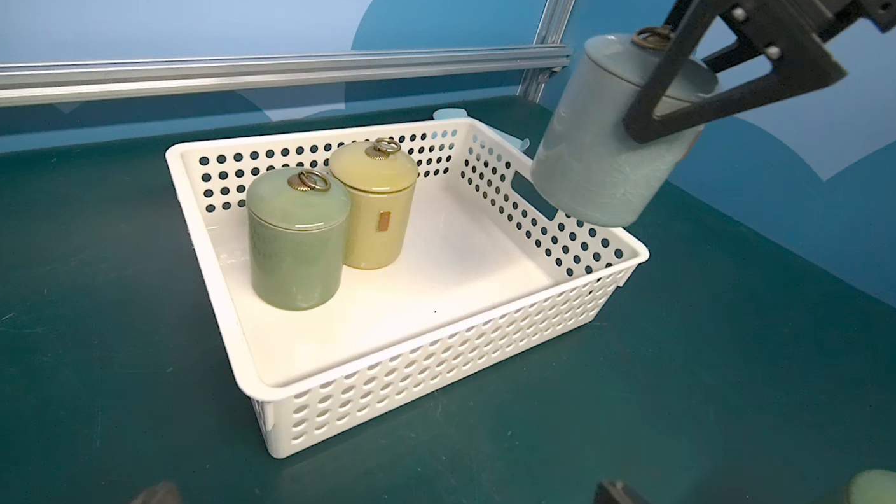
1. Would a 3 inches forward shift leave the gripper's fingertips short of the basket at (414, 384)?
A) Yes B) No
A)
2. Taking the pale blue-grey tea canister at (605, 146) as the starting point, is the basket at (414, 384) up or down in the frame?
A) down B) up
A)
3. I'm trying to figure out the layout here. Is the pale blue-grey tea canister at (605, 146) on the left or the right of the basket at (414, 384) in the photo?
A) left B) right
B)
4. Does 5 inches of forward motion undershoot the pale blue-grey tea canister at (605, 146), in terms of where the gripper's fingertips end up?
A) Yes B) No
A)
